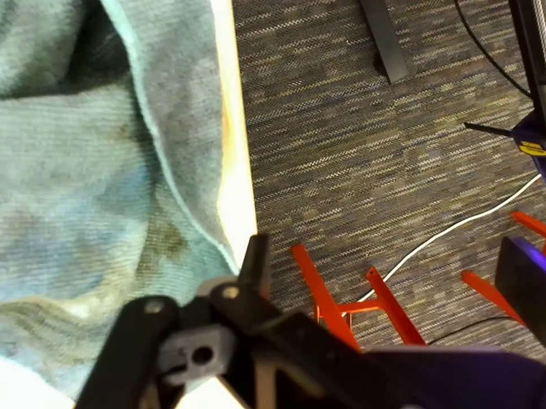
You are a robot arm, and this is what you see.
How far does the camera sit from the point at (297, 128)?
124 cm
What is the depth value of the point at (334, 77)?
122 cm
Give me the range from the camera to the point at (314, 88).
122 cm
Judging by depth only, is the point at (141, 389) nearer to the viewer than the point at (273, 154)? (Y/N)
Y
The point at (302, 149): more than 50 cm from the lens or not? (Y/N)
Y
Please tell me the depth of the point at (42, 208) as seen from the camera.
15 cm
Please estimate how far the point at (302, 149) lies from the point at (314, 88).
18 cm
